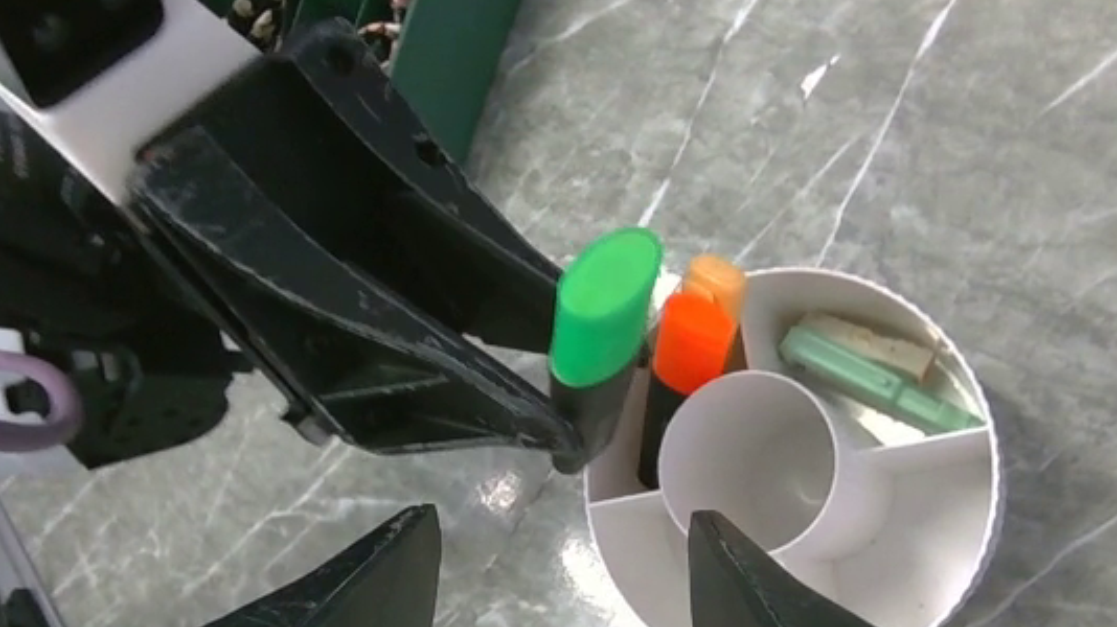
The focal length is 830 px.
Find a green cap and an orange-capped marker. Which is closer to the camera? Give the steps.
Green cap: at (603, 302), depth ≈ 17.1 cm
Orange-capped marker: at (695, 333), depth ≈ 28.4 cm
Comparison: 17.1 < 28.4
Closer: green cap
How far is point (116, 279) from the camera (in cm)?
26.7
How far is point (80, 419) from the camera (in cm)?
29.6
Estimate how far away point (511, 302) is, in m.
0.239
